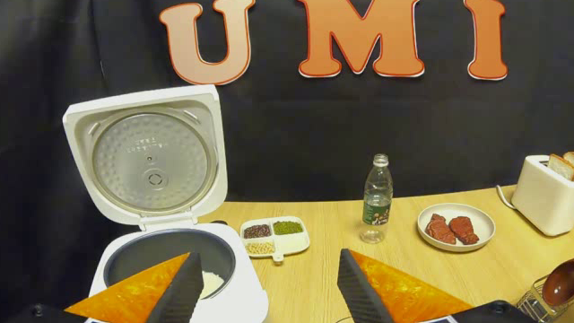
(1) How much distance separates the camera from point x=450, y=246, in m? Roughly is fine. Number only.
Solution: 0.54
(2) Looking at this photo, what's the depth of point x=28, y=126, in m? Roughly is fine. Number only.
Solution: 0.54
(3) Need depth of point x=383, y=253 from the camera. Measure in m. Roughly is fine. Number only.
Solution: 0.58
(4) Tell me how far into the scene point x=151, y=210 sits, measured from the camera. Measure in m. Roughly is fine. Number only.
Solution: 0.45
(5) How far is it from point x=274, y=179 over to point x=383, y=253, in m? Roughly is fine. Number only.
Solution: 0.44
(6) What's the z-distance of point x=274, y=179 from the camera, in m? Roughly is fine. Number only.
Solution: 0.91
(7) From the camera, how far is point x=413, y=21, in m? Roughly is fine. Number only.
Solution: 0.64
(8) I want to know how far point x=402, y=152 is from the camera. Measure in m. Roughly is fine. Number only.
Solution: 0.79
